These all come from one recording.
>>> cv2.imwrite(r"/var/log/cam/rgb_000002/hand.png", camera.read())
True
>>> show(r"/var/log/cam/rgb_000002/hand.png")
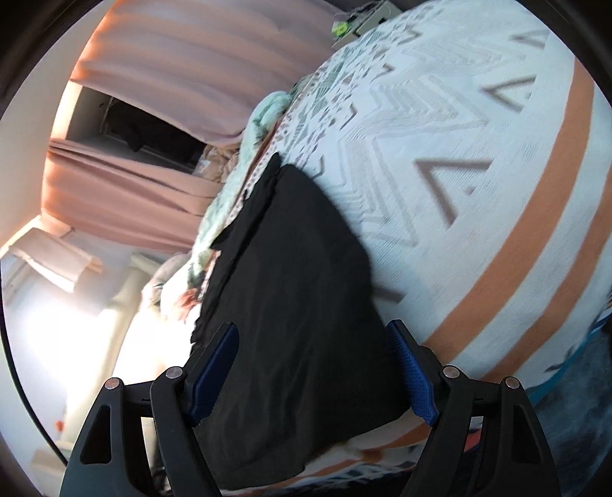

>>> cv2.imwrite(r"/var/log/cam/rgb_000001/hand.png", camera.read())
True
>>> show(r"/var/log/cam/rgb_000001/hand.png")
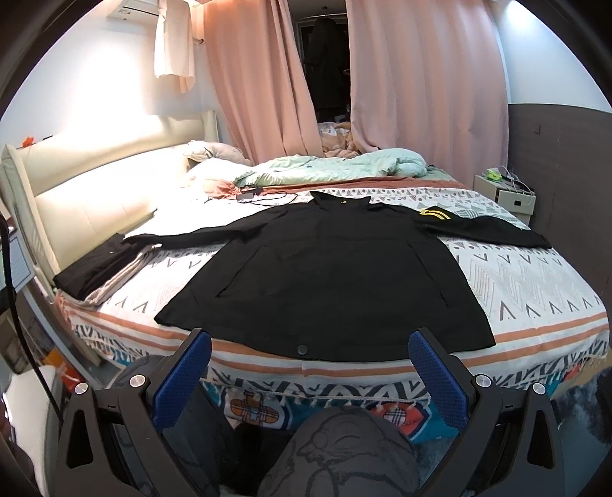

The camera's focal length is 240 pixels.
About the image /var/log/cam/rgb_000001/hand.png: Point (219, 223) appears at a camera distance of 89.8 centimetres.
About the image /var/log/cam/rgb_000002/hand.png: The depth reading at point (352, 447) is 10.6 centimetres.
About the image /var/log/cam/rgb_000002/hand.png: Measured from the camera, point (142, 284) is 162.5 centimetres away.
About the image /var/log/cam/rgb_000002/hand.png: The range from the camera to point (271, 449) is 13.7 centimetres.
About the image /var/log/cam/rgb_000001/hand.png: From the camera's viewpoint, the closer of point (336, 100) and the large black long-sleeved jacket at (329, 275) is the large black long-sleeved jacket at (329, 275).
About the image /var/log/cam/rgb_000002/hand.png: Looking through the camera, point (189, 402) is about 5.8 centimetres away.
